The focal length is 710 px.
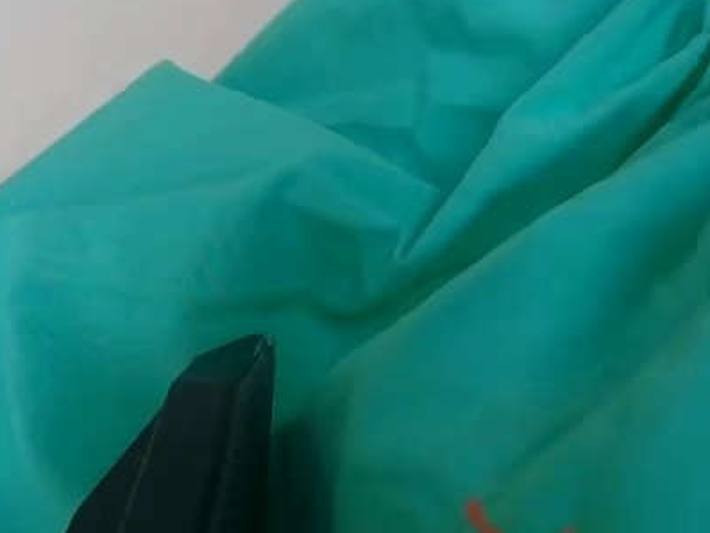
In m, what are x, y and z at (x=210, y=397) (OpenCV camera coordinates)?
(-0.016, 0.014, 0.076)

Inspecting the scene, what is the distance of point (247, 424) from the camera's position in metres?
0.078

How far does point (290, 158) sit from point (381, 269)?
0.022 meters

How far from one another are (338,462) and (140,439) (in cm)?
2.4

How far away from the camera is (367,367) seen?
0.305ft

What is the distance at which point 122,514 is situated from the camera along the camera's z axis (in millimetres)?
64

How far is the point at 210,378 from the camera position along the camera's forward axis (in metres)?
0.079

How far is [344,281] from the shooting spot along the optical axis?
10.1 centimetres

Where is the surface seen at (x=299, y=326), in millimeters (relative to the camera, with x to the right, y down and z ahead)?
(-8, 8, 99)

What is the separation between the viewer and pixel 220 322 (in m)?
0.095

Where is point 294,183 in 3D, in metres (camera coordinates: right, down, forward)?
(-0.009, -0.012, 0.102)

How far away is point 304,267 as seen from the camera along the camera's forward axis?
10.1 cm

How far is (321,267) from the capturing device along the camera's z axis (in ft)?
0.331

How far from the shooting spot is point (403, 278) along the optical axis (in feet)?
0.326
